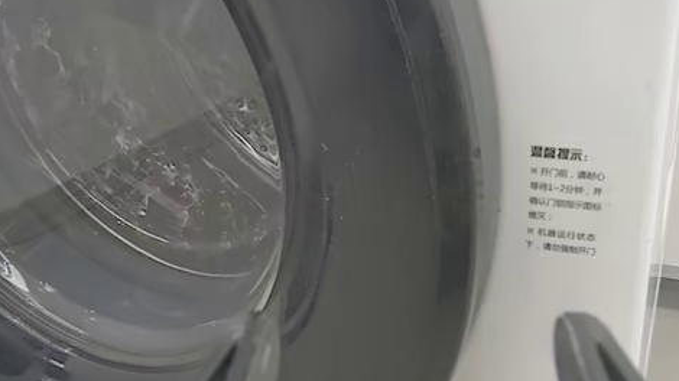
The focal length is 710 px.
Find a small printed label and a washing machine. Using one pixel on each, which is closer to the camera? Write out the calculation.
Small printed label: at (565, 207), depth: about 26.8 cm
Washing machine: at (187, 29), depth: about 33.5 cm
Depths: 26.8 < 33.5
Answer: small printed label
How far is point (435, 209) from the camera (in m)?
0.244
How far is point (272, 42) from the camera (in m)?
0.252
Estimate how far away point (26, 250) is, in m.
0.459
